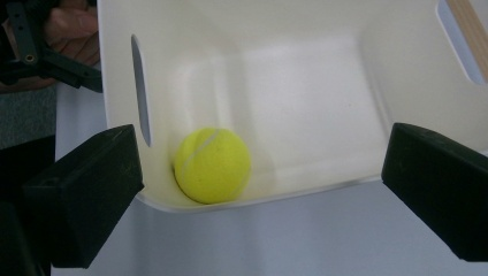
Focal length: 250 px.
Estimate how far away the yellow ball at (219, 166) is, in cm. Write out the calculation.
Real size ≈ 6.6 cm
Opposite edges: (173, 166), (250, 166)
Size in pixels = 250 - 173 = 77 px
Depth = focal length * real size / size in pixels = 250 * 6.6 / 77 = 21.4 cm
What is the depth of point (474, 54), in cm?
31.1
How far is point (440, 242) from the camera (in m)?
0.25
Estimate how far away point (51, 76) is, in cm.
17.5
